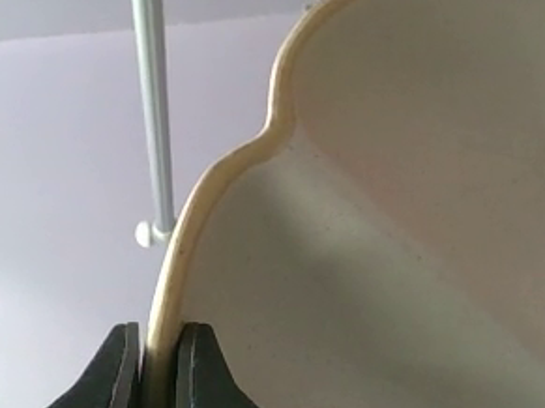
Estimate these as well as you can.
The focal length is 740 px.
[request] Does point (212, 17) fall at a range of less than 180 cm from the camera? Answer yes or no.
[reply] yes
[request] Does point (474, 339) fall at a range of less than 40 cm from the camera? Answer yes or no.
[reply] yes
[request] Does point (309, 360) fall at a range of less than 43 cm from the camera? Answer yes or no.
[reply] yes
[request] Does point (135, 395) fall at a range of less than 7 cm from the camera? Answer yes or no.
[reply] no
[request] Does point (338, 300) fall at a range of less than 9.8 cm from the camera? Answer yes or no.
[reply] no
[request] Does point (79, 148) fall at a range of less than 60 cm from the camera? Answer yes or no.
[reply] no
